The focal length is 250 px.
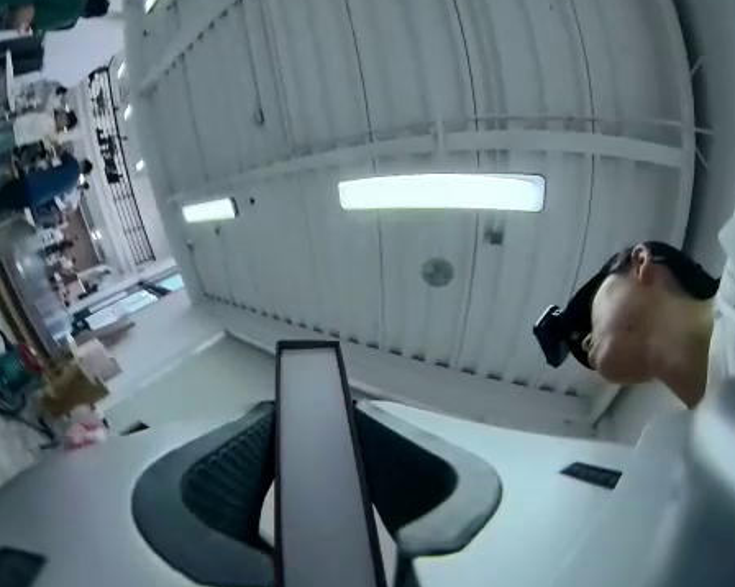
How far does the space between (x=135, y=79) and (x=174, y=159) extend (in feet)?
5.240

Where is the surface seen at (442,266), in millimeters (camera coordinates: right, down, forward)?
(470, -166, 1559)

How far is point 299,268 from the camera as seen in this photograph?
2.594 m

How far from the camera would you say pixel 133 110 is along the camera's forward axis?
2.090 metres

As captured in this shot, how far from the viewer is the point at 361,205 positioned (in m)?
1.572

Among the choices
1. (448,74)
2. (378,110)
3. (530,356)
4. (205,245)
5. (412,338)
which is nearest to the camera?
(448,74)

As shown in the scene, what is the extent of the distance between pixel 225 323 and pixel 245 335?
20.81 inches

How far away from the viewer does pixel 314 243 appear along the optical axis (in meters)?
2.354

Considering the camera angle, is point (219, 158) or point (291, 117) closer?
point (291, 117)

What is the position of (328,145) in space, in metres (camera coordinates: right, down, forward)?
(-0.270, -1.199, 1.781)

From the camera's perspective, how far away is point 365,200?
1544 millimetres

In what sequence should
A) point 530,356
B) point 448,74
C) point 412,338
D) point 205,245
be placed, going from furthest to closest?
1. point 205,245
2. point 412,338
3. point 530,356
4. point 448,74

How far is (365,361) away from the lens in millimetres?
2597

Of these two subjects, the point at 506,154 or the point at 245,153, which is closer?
the point at 506,154

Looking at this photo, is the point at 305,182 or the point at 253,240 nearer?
the point at 305,182

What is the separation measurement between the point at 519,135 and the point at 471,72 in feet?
1.652

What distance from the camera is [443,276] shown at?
157.6cm

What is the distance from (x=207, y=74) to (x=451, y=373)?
410.9 cm

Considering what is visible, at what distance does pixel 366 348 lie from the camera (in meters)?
2.715

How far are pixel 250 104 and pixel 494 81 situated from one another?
6.826 feet

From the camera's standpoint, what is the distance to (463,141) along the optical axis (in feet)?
4.304

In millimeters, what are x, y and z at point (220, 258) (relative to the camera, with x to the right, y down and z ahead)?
(-2170, -525, 3219)

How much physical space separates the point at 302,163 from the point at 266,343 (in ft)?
7.349
